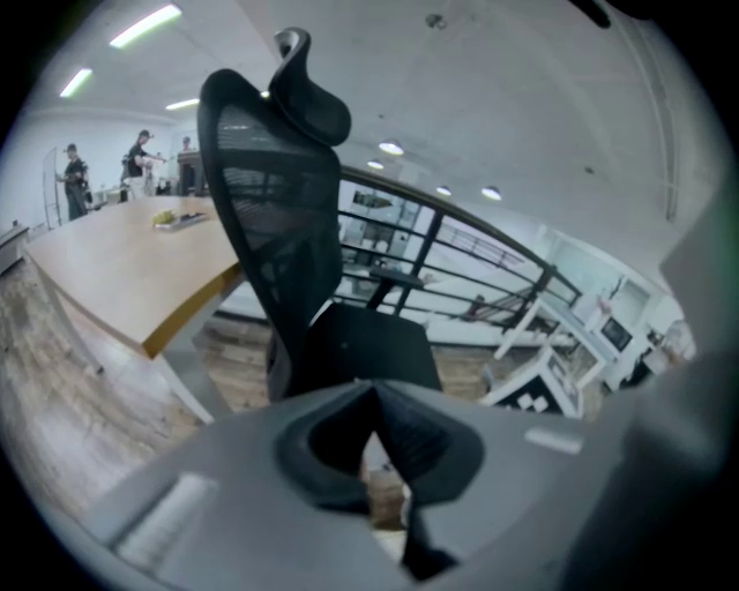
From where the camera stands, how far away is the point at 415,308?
4.269 feet

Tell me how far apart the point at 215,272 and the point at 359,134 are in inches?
213.05

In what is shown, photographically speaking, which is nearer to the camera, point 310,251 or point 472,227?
point 310,251

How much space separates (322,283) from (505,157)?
16.206 feet

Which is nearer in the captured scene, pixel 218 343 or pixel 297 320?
pixel 297 320

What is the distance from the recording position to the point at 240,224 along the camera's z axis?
0.548ft

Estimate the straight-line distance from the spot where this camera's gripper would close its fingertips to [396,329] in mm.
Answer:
596

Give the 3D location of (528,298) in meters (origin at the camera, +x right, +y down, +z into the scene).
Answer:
(1.680, 0.030, 1.469)

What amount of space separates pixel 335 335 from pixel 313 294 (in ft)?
0.736

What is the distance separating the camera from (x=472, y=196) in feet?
14.353

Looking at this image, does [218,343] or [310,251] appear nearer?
[310,251]

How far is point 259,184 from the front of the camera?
185 millimetres

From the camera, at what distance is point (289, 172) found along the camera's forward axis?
24.7cm

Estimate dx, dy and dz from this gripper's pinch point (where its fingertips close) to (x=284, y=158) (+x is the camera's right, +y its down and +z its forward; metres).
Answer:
(-0.148, -0.280, 0.116)

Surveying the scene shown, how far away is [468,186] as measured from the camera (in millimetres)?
4352

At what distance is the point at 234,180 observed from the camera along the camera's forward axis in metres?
0.145

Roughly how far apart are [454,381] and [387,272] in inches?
39.53

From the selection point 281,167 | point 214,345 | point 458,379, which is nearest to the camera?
point 281,167

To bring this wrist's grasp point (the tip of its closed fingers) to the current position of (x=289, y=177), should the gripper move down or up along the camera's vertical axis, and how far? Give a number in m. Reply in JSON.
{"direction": "up", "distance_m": 0.257}

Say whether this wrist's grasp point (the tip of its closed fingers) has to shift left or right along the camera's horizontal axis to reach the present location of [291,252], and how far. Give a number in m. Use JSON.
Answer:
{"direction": "left", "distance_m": 0.147}

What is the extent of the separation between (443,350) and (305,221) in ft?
4.646

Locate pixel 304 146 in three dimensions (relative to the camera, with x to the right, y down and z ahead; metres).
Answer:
(-0.132, -0.302, 0.274)

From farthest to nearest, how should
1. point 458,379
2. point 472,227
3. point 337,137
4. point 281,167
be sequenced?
point 458,379 → point 472,227 → point 337,137 → point 281,167

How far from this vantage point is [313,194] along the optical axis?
35.0 cm

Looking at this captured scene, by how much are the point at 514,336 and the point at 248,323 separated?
2237mm

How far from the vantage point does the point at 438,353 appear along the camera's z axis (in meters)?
1.303

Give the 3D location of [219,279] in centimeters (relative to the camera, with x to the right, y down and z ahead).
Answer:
(-20.9, -2.2, 19.9)
